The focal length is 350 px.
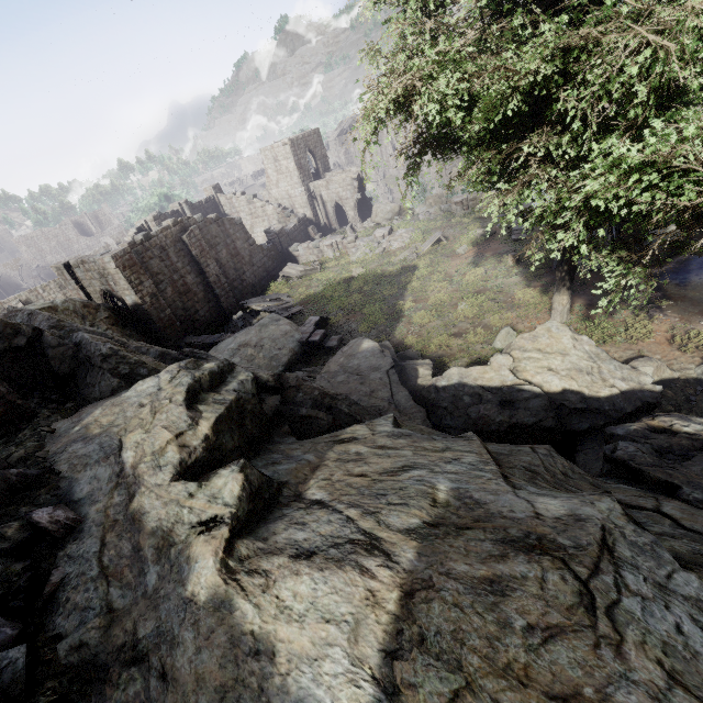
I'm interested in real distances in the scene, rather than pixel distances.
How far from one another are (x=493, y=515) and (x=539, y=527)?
0.34 meters

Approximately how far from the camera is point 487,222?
24.2 m

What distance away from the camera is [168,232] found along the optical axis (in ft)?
72.1

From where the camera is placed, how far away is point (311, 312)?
22.2m

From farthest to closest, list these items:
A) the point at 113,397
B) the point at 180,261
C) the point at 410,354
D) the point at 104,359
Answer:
the point at 180,261, the point at 410,354, the point at 104,359, the point at 113,397

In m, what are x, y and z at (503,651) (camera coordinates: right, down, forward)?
(0.88, 1.73, 2.03)

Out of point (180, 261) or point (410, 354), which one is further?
point (180, 261)

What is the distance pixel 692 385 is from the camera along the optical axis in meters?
9.17

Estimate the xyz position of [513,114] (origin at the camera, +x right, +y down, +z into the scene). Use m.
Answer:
(3.05, -4.45, 6.61)

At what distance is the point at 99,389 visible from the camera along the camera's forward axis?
22.5 feet

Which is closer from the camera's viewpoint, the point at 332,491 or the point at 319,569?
the point at 319,569

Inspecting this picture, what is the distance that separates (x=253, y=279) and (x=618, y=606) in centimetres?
2929

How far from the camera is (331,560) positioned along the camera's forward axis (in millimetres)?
2736

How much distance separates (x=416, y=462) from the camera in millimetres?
3924

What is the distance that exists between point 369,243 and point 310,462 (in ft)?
83.5

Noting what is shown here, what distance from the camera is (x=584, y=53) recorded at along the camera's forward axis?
17.2 feet

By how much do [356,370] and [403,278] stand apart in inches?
403

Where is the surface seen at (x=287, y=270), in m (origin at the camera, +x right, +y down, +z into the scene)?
(-5.33, -6.70, 29.17)

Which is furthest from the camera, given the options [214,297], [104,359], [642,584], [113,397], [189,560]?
[214,297]

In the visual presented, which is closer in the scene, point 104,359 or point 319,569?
point 319,569

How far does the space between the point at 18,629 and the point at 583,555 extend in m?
4.29

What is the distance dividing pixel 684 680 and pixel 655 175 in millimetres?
5155

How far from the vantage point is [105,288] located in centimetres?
2094
